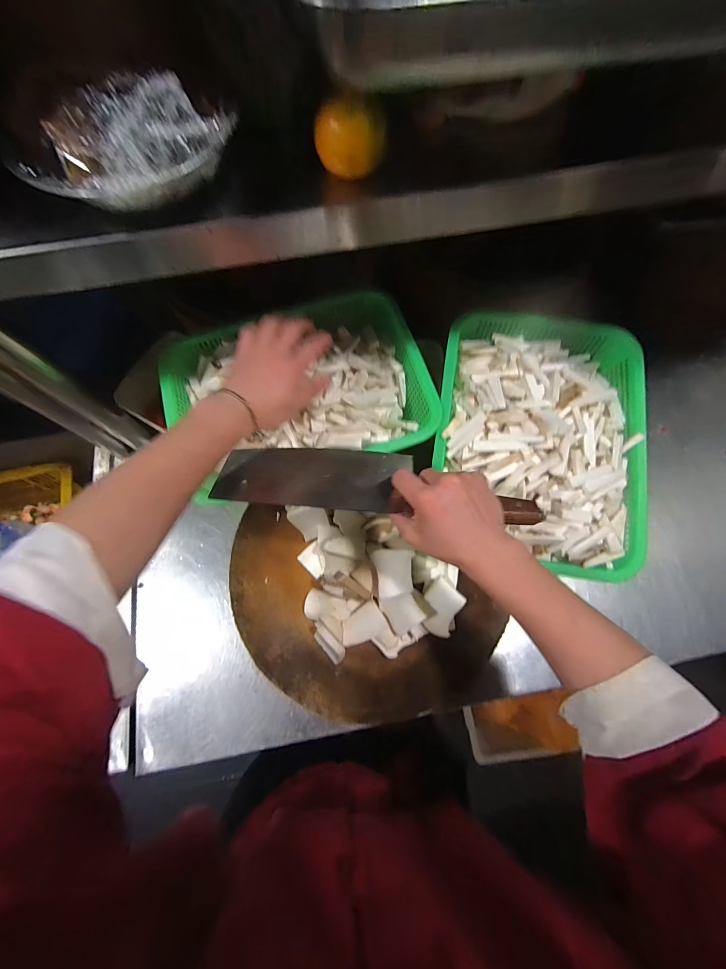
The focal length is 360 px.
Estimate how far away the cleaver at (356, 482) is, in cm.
40.3
